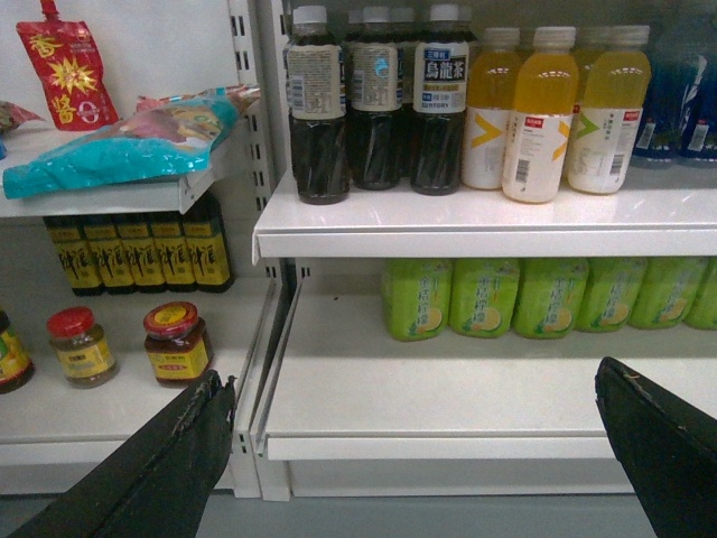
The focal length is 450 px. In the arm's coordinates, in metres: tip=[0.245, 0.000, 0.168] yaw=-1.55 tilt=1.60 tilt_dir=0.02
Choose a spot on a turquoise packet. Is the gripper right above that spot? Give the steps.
Turquoise packet: pixel (119, 146)
Where the gripper would land: below the picture
Error right in the picture: about -0.244 m
Error up in the picture: about 0.365 m
Picture right, in the arm's axes = (cos(yaw), sin(yaw)) = (cos(-1.55), sin(-1.55)) = (0.021, -1.000)
Picture up, in the arm's axes = (-sin(yaw), cos(yaw)) = (1.000, 0.021)
Move = error right * picture right + error up * picture up = -0.244 * (0.021, -1.000) + 0.365 * (1.000, 0.021) = (0.360, 0.252) m
Target = tip + move = (0.245, 0.000) + (0.360, 0.252) = (0.605, 0.252) m
Distance to move = sqrt(0.360^2 + 0.252^2) = 0.439 m
Lined up (within 0.02 m)? 0.439 >= 0.02, so no
